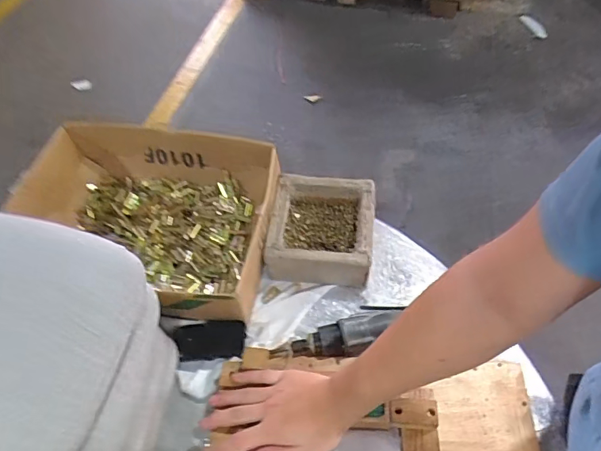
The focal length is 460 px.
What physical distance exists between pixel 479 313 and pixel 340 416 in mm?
213

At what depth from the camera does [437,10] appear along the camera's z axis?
2.367 meters

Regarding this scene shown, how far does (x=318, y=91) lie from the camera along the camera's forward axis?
2.135 metres

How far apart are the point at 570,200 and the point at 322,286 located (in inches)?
18.19

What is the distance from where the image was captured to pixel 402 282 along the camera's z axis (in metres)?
0.736

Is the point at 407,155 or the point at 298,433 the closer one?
the point at 298,433

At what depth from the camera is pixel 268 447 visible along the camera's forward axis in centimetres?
53.4

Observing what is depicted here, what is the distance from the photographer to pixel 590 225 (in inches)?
11.45

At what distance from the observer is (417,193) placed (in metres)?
1.721

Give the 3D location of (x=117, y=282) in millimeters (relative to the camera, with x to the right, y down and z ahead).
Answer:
(-154, 48, 393)

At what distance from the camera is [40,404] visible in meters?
0.345

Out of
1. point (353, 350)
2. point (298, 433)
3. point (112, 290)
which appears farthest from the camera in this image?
point (353, 350)

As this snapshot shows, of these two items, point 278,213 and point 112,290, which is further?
point 278,213

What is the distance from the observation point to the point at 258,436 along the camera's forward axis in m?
0.545

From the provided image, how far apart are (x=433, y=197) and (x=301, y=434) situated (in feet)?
4.411

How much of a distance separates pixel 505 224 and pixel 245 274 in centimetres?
138.5

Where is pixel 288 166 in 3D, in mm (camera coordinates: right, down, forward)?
(-45, -244, 1913)

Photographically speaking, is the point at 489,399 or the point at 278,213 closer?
the point at 489,399

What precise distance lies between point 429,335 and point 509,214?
4.894 ft

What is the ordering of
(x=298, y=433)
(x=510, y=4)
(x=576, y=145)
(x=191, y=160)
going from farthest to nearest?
1. (x=510, y=4)
2. (x=576, y=145)
3. (x=191, y=160)
4. (x=298, y=433)

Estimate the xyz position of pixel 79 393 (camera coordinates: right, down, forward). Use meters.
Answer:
(-0.168, 0.128, 0.356)

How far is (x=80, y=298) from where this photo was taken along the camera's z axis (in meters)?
0.371

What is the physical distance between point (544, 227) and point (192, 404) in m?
0.522
